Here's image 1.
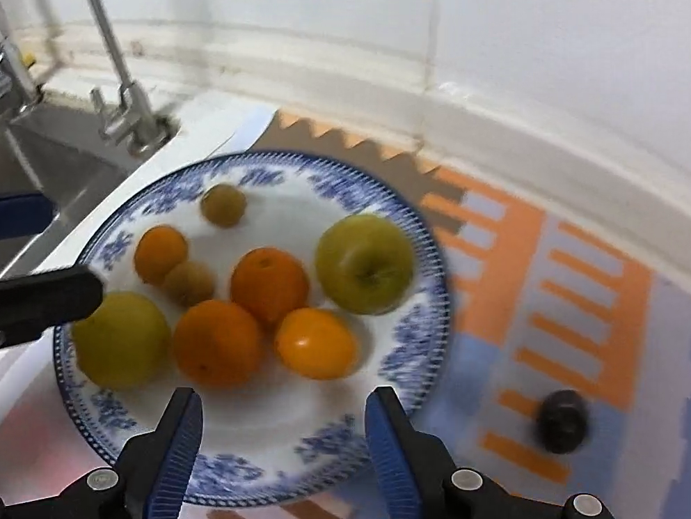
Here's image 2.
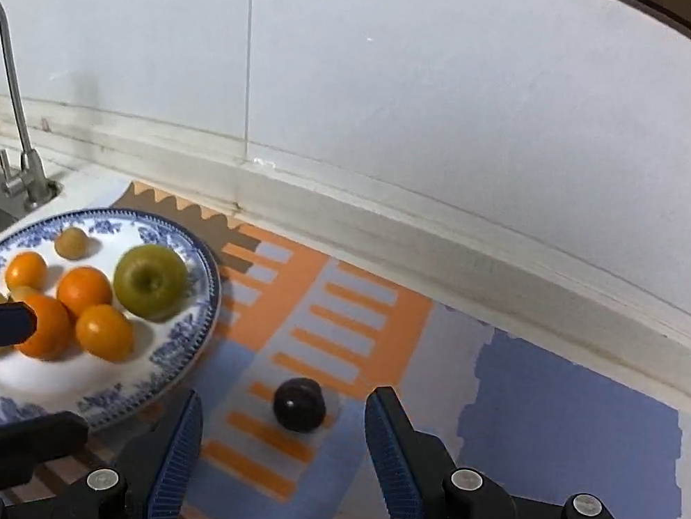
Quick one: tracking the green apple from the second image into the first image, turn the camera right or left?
right
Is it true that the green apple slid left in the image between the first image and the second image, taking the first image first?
yes
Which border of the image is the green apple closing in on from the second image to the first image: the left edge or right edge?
right edge
